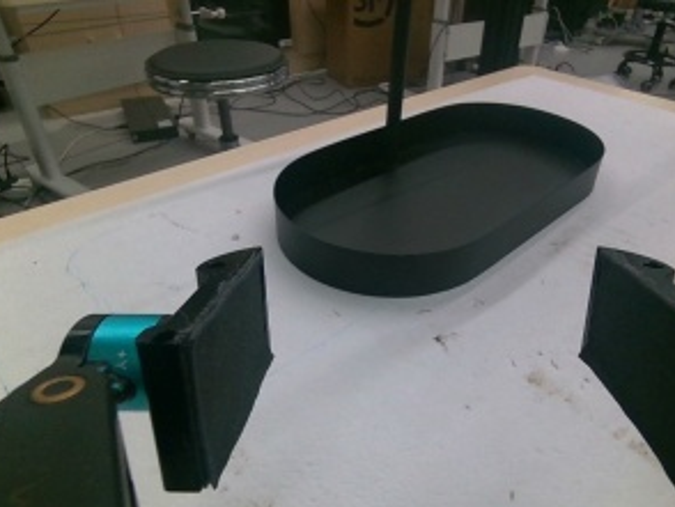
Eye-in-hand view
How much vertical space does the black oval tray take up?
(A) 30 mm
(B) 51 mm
A

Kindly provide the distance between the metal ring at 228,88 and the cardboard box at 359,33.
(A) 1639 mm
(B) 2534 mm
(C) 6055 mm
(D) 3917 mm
A

